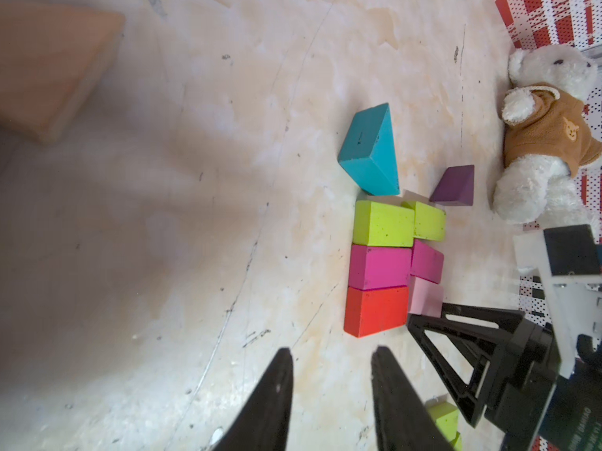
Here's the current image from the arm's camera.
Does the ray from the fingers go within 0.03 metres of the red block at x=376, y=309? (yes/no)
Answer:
No.
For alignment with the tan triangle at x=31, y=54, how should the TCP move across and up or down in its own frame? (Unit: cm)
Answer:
Left: 7.5 centimetres / up: 9.1 centimetres.
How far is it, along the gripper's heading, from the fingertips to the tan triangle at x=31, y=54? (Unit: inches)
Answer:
Approximately 0.6 inches.
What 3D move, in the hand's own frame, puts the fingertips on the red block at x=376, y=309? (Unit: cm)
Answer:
Right: 3.2 centimetres / down: 5.6 centimetres / forward: 7.8 centimetres.
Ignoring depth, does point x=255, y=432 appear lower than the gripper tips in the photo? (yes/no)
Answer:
Yes.
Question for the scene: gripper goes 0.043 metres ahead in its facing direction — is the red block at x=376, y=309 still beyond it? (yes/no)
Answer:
Yes.
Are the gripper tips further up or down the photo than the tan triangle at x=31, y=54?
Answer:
Down.
